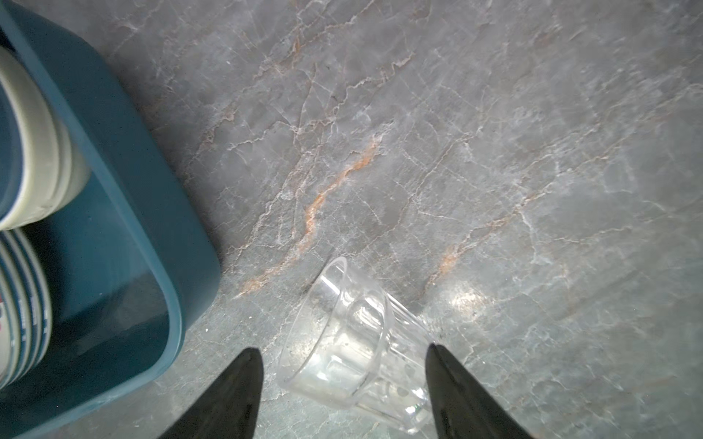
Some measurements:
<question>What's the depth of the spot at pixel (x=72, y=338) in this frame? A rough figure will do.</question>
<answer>10 in.</answer>
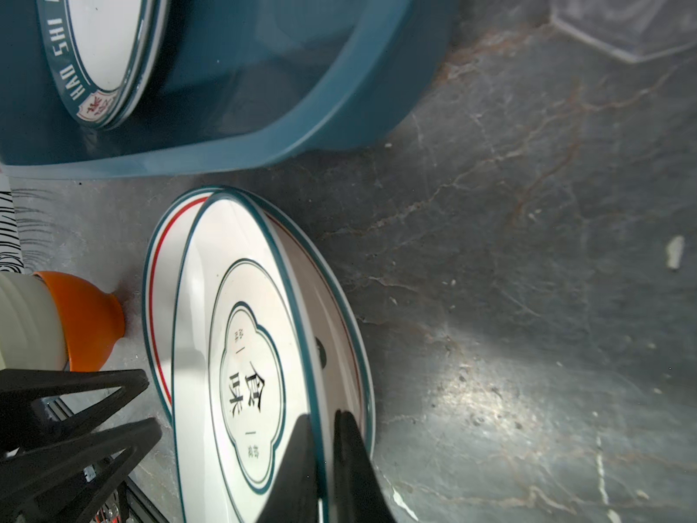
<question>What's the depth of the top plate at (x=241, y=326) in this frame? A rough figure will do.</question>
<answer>6 in.</answer>
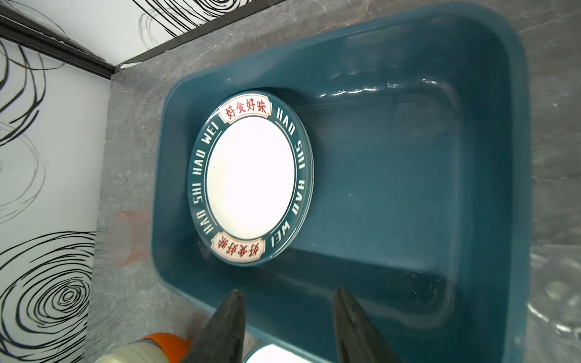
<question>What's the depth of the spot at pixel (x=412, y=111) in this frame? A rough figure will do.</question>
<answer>8 in.</answer>
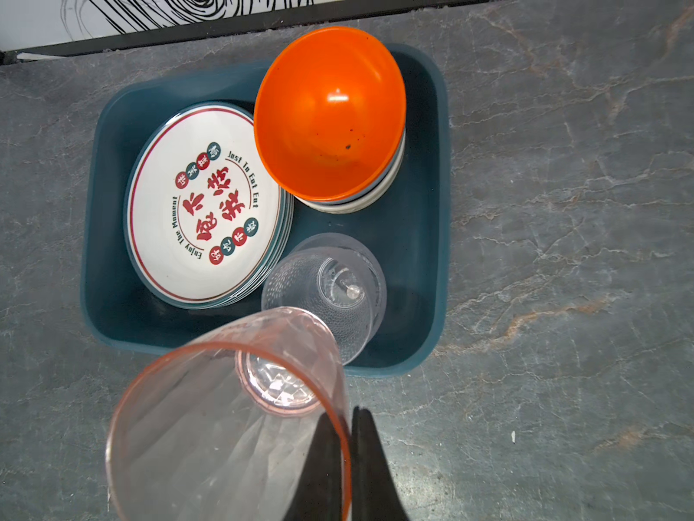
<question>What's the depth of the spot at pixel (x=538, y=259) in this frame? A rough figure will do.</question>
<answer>10 in.</answer>
